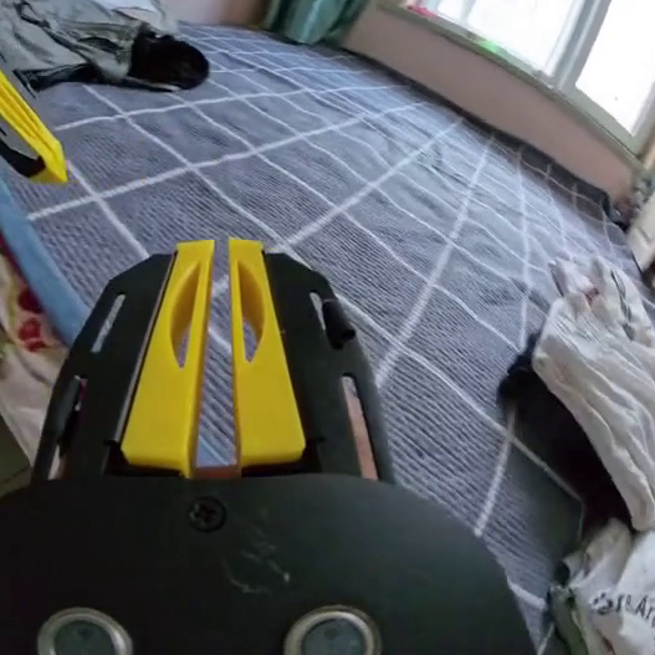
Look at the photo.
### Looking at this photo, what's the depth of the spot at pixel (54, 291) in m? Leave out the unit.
0.242

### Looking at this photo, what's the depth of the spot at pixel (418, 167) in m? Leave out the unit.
0.820

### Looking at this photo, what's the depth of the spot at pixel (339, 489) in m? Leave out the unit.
0.058

